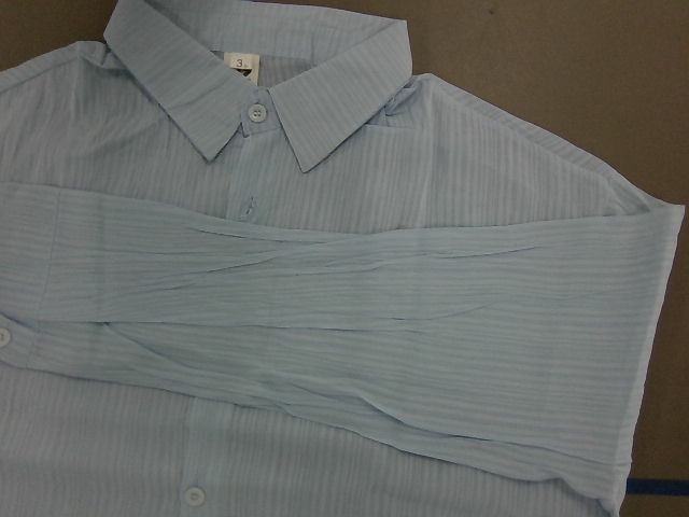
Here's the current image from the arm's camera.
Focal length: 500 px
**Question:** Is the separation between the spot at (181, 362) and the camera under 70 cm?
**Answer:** yes

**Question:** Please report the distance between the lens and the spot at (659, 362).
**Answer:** about 32.6 cm

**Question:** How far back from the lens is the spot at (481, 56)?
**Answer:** about 35.4 cm

